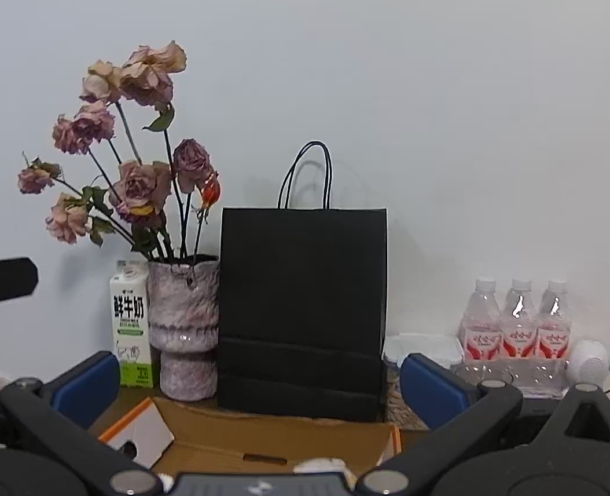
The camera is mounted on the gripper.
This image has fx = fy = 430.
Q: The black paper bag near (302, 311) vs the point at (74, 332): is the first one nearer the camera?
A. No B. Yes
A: B
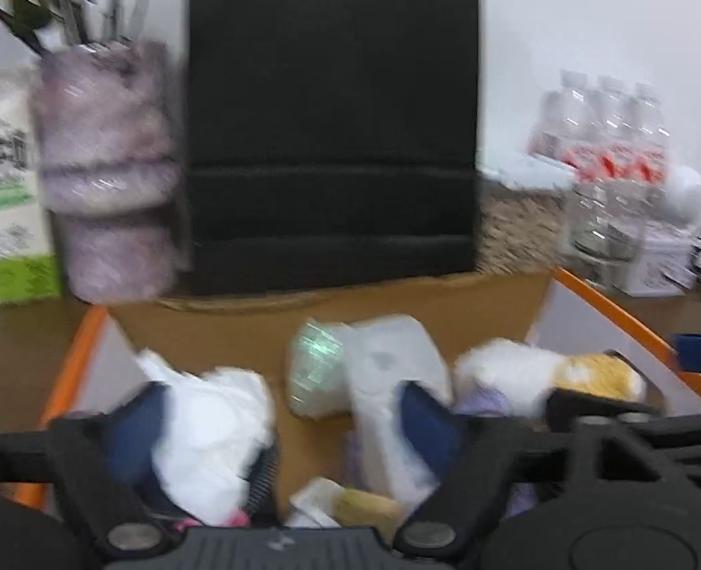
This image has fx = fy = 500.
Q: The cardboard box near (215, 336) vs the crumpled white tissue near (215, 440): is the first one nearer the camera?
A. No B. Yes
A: A
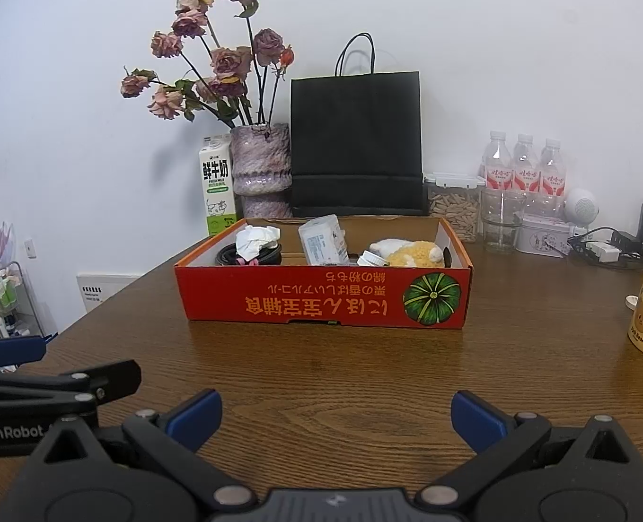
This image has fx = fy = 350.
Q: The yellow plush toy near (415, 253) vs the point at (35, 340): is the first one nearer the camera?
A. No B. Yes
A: A
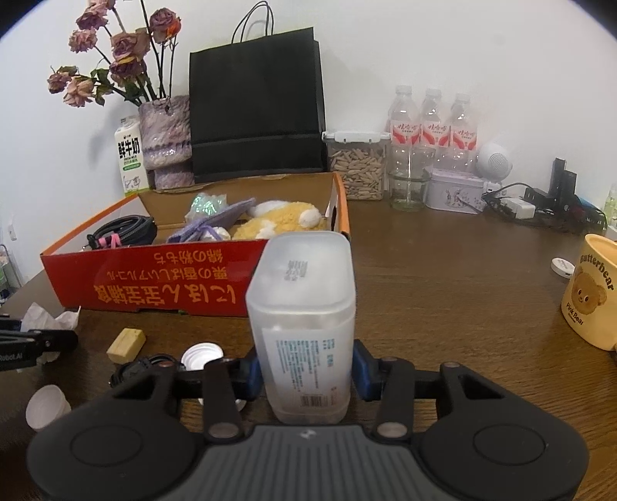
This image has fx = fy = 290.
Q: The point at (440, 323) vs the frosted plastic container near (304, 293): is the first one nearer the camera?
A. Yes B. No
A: B
